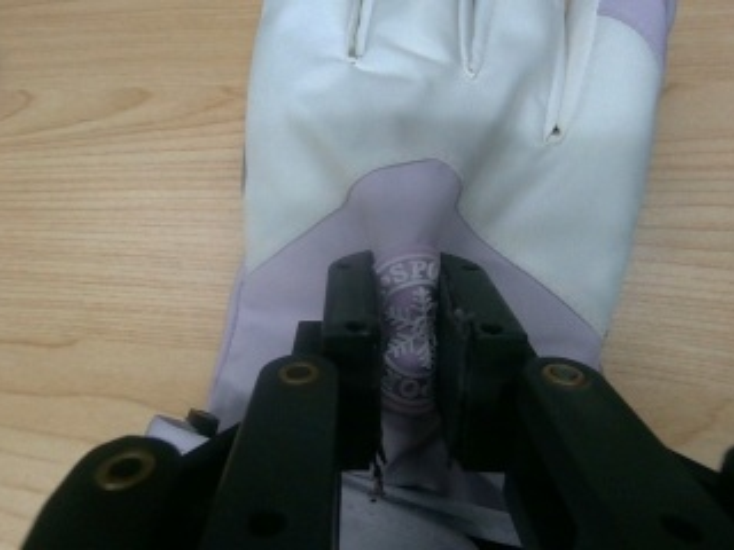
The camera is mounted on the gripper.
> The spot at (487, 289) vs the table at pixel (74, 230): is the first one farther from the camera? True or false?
false
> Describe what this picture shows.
A black two-jawed gripper is positioned over a white and light purple glove lying on a light wood-grain surface.
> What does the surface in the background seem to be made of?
Wood or wood-look laminate
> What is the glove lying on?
A light wooden surface
